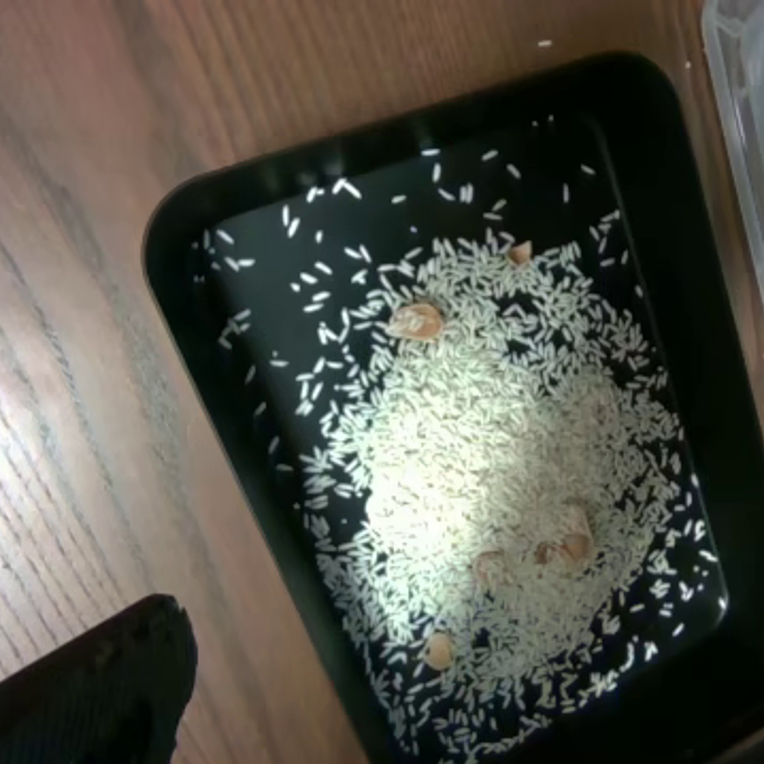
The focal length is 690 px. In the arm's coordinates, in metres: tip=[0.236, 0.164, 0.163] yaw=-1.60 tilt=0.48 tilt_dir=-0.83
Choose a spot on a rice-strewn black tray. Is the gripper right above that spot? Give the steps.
Rice-strewn black tray: at (590, 115)
Going straight down, the gripper lands at: (310, 414)
Offset right in the image ≈ 0.111 m
Offset up in the image ≈ 0.116 m
Image right, in the arm's axes = (cos(yaw), sin(yaw)) = (cos(-1.60), sin(-1.60)) = (-0.029, -1.000)
Image up, in the arm's axes = (-sin(yaw), cos(yaw)) = (1.000, -0.029)
Move = offset right * image right + offset up * image up = 0.111 * (-0.029, -1.000) + 0.116 * (1.000, -0.029) = (0.113, -0.114) m
New position = tip + move = (0.236, 0.164) + (0.113, -0.114) = (0.349, 0.050) m
Distance to move = sqrt(0.113^2 + (-0.114)^2) = 0.161 m
Lined up (within 0.02 m)? 0.161 >= 0.02, so no
